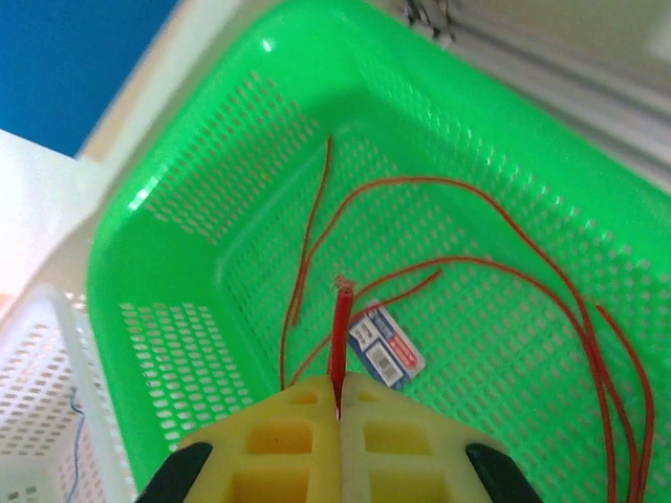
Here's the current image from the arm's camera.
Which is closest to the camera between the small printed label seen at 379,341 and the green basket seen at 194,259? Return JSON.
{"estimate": "small printed label"}

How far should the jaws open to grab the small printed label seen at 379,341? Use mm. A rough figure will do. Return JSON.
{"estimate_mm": 34}

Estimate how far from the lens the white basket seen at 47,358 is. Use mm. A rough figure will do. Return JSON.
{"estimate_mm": 350}

